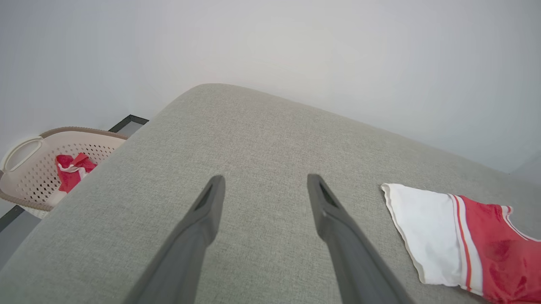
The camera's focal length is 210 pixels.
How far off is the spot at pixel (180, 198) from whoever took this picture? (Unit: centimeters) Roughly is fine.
24 cm.
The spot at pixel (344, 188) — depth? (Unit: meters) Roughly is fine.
0.28 m.
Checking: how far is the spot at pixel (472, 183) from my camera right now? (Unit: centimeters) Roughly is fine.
34 cm.
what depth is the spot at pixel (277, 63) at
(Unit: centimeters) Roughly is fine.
57 cm.
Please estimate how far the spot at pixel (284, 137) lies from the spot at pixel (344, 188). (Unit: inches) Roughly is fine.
5 in.
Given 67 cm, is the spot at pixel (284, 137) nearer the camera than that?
Yes.
